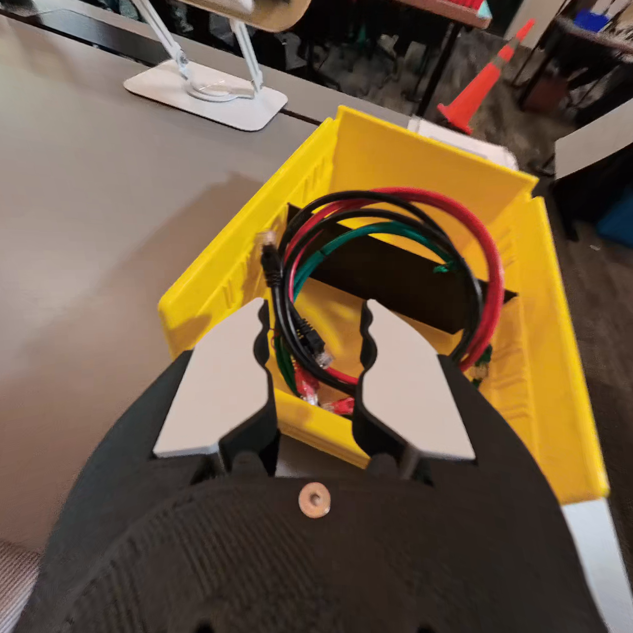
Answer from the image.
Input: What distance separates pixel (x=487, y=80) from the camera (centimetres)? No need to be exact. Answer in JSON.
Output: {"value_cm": 217}
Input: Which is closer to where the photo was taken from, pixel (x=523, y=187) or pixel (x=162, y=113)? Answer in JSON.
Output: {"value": "pixel (x=523, y=187)"}
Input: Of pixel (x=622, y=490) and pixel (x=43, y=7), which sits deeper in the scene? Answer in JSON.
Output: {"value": "pixel (x=622, y=490)"}
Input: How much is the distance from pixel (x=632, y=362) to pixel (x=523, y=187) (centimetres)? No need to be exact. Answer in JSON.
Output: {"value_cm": 174}
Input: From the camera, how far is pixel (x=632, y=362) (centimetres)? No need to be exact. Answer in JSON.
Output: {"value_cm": 130}
